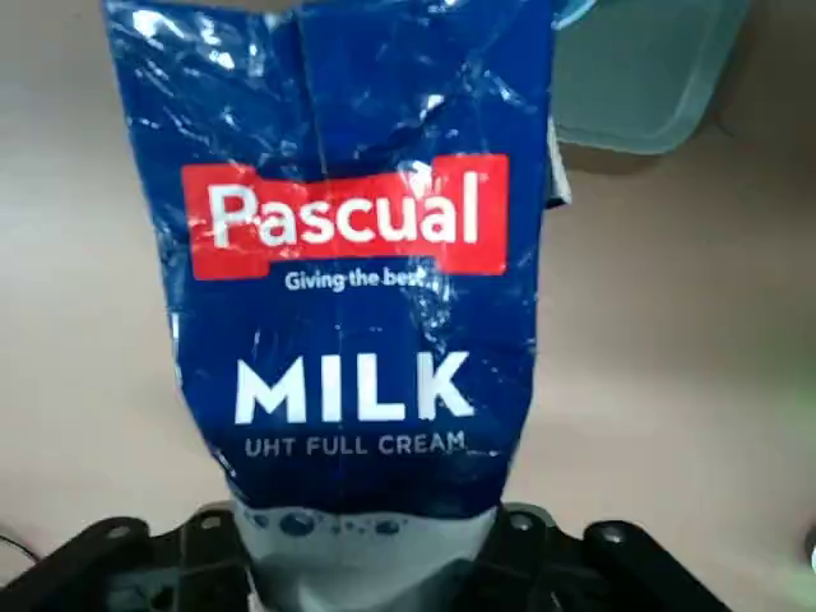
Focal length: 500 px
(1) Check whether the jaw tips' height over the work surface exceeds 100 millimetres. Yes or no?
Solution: yes
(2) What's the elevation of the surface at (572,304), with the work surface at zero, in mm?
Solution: 0 millimetres
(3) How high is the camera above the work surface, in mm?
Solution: 381 millimetres
